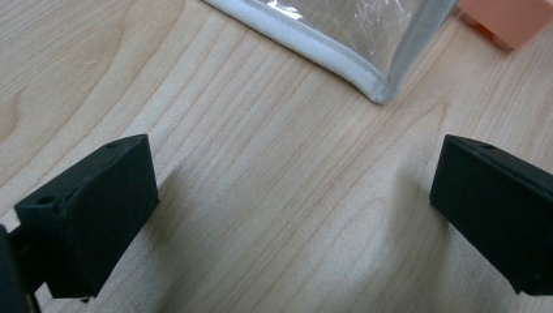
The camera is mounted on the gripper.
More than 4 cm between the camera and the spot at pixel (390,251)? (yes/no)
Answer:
Yes
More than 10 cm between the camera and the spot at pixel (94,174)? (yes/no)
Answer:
No
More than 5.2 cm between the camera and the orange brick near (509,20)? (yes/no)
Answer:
Yes
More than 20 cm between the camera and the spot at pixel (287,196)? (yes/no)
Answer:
No
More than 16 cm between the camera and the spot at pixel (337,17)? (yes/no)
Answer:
No
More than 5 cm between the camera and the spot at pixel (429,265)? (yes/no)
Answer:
Yes
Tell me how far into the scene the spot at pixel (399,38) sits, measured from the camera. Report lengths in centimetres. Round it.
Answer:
Somewhere near 12 cm.
